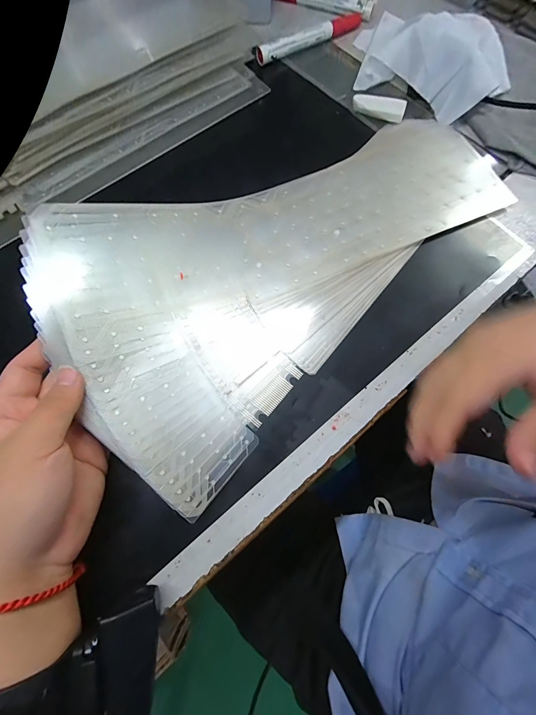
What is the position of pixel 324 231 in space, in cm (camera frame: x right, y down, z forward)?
(5.3, -11.7, 28.5)

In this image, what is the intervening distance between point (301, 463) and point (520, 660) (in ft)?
0.517

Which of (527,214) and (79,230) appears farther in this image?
(527,214)

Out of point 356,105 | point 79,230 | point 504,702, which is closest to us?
point 504,702

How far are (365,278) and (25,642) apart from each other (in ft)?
1.051

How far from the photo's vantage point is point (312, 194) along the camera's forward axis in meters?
0.298

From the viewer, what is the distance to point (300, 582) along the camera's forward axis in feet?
1.517

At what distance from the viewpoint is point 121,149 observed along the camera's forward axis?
316 millimetres

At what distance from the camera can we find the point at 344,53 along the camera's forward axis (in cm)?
37.6

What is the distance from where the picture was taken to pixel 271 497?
0.225 m

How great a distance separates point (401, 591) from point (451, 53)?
0.536m

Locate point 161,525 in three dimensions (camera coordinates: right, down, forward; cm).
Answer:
(-7.6, 12.0, 22.1)

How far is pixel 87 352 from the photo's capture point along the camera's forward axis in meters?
0.214

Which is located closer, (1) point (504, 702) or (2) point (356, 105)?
(1) point (504, 702)

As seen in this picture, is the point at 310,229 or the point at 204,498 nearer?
the point at 204,498

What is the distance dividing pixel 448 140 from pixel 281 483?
37.9cm

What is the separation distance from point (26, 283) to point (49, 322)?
2.9 centimetres

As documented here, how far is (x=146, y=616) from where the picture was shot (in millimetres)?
182

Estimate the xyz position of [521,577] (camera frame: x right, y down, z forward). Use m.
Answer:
(0.184, 0.160, 0.224)

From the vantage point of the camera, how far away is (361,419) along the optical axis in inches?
9.52

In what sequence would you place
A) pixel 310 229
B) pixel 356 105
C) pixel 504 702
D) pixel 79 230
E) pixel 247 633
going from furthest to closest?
pixel 247 633 → pixel 356 105 → pixel 310 229 → pixel 79 230 → pixel 504 702

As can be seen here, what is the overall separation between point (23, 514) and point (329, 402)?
20.1 cm

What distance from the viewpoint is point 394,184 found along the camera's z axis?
30.3cm
